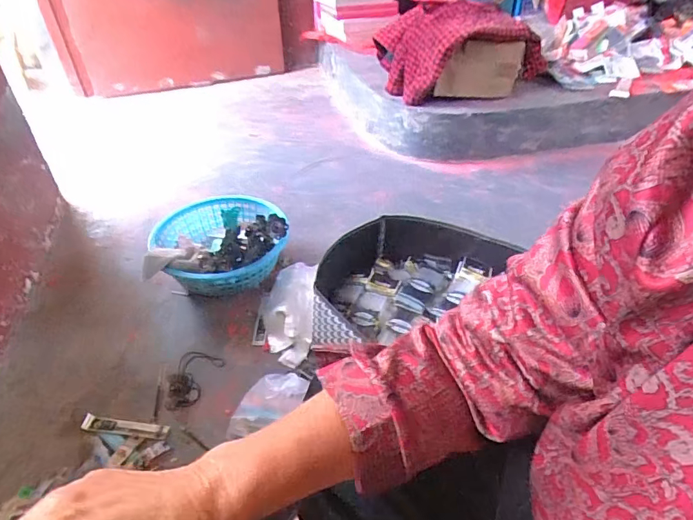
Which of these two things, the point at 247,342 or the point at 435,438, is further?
the point at 247,342

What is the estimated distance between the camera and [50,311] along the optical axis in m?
1.105

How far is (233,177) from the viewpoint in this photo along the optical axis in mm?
1523

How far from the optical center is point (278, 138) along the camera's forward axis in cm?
183.8

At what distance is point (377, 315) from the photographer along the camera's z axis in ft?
3.005

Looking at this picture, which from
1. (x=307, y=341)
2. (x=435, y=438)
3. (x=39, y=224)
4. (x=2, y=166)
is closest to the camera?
(x=435, y=438)

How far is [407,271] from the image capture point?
1048 mm

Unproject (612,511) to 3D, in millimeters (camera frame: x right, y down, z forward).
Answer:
(122, 115, 209)

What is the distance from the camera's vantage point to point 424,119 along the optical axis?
1571mm

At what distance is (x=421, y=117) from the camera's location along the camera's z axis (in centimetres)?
156.9

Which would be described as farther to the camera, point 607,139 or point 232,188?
point 607,139

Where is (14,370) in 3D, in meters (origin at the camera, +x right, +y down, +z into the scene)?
(-0.678, 0.226, 0.931)

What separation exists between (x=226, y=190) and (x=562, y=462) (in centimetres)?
139.9

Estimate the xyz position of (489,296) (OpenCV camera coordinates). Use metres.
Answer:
(0.090, 0.023, 0.288)

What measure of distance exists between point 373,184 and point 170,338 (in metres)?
0.805

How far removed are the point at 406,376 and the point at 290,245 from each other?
0.942m

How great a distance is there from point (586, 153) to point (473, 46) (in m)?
0.545

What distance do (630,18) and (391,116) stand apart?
53.44 inches

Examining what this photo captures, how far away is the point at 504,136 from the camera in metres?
1.593

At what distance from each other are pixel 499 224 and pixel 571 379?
45.38 inches

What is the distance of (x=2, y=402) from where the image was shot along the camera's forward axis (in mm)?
914

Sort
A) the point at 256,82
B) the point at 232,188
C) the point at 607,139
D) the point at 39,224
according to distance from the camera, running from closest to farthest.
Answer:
the point at 39,224, the point at 232,188, the point at 607,139, the point at 256,82
